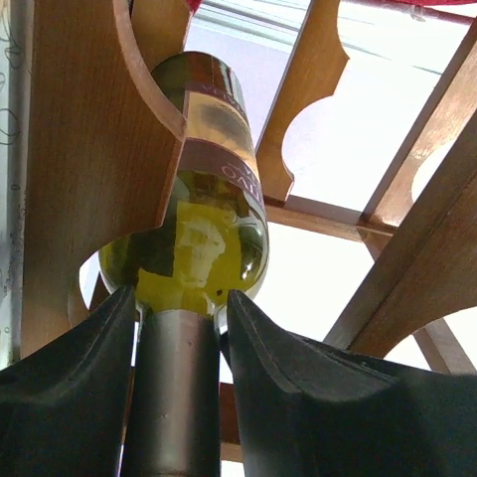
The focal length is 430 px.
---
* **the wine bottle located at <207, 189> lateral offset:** Right 1 cm.
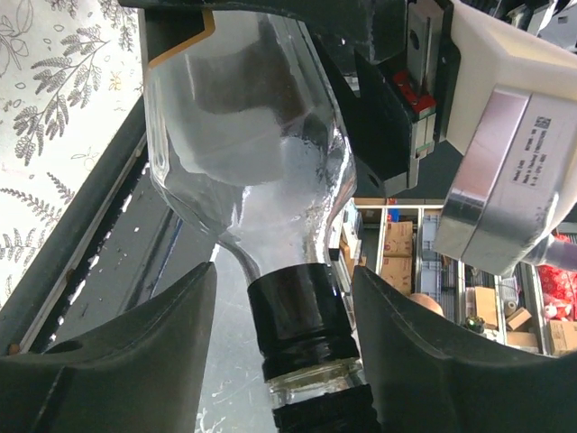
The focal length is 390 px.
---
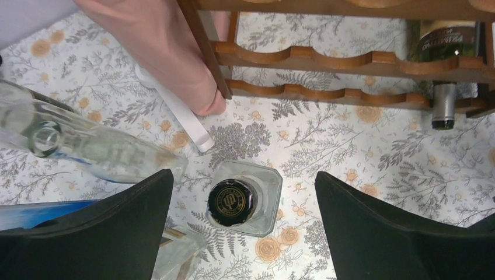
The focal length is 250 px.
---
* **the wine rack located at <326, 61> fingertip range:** 23 cm.
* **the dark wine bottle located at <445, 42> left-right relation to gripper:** Right.
